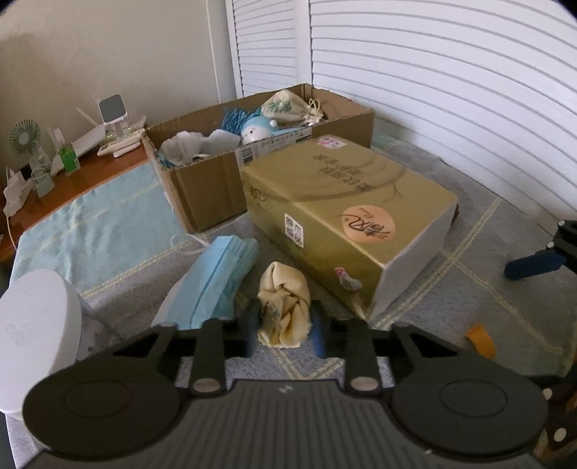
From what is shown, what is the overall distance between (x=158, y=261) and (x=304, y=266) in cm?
12.5

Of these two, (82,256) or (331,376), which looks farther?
(82,256)

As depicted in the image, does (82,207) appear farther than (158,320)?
Yes

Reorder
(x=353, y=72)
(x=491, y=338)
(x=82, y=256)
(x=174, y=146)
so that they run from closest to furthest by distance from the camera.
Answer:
(x=491, y=338), (x=82, y=256), (x=174, y=146), (x=353, y=72)

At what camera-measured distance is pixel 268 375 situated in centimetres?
14.5

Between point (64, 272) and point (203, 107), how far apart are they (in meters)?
0.822

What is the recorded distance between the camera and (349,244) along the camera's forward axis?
135mm

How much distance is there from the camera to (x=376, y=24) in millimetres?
285

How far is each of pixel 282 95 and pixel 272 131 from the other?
6.7 cm

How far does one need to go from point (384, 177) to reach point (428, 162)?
17.3 centimetres

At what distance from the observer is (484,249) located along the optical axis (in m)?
0.195

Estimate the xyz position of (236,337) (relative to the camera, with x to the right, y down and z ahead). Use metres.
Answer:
(-0.019, 0.036, 0.097)

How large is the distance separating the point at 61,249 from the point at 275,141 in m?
0.273

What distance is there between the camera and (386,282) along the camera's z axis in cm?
13.1

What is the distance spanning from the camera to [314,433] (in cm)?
4.3

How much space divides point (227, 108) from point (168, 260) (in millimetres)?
206

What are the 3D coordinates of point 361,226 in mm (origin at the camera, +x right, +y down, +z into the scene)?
(41, -8, 139)

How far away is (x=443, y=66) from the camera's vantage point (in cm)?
24.6

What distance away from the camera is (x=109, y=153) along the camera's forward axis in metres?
0.565

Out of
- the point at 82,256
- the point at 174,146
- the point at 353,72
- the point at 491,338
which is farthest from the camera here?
the point at 353,72

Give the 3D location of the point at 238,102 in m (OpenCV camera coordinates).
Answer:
(-0.059, -0.177, 0.305)

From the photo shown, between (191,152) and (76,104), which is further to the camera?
(76,104)

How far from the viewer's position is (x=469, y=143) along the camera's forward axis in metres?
0.272
